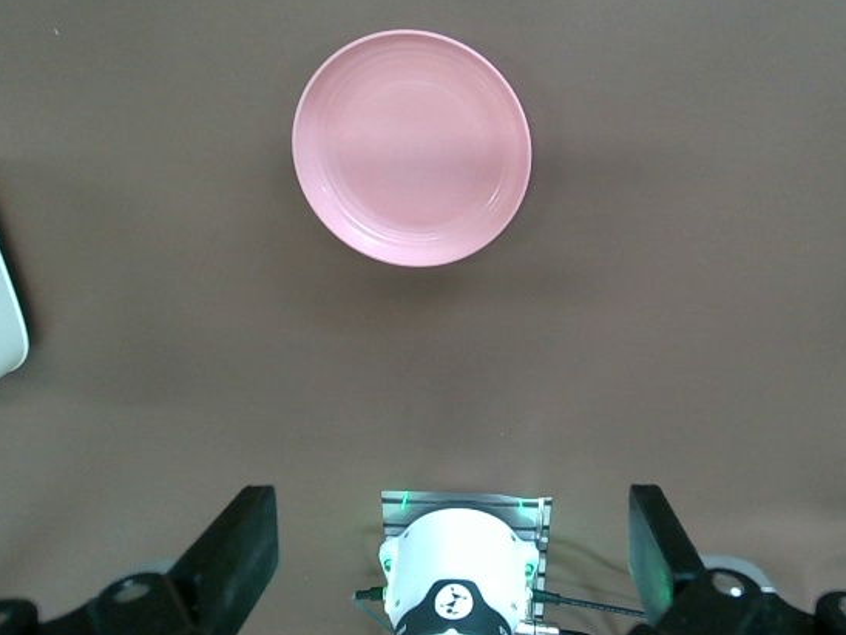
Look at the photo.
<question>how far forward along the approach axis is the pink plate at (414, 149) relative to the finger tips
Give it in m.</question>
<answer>roughly 0.367 metres</answer>
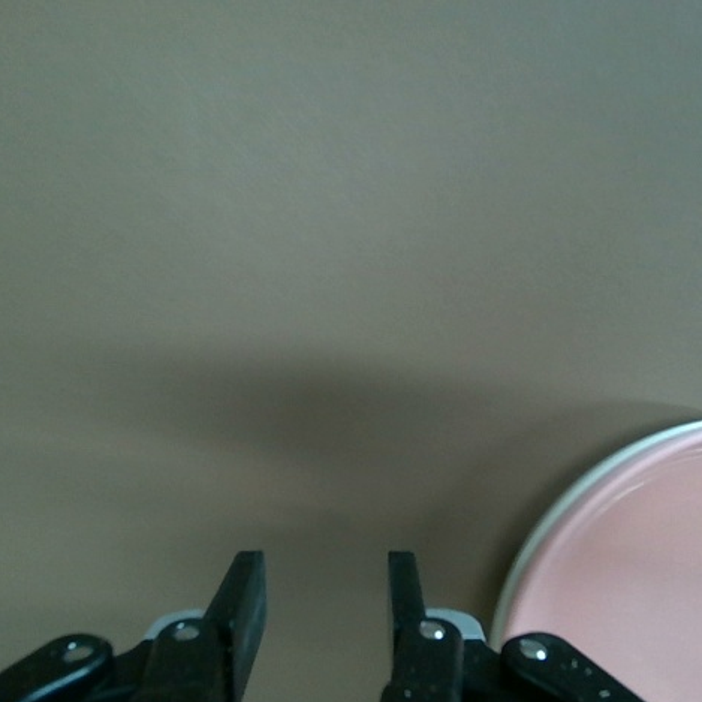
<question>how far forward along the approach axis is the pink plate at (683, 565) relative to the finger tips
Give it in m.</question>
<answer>roughly 0.089 metres</answer>
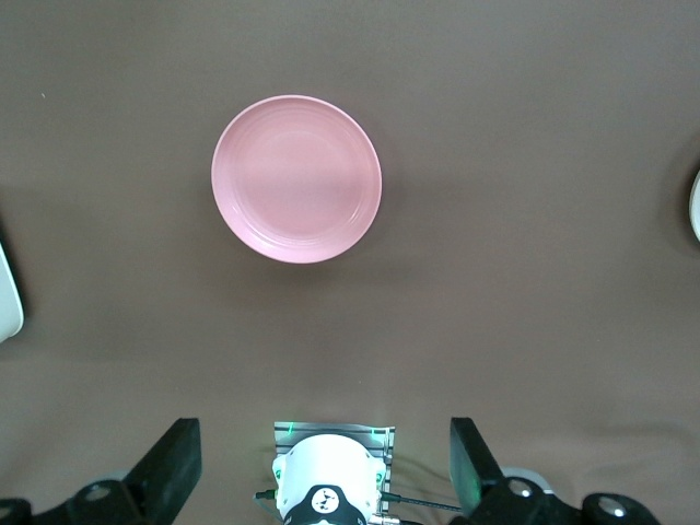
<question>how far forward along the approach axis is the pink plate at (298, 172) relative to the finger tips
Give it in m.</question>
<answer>roughly 0.362 metres</answer>
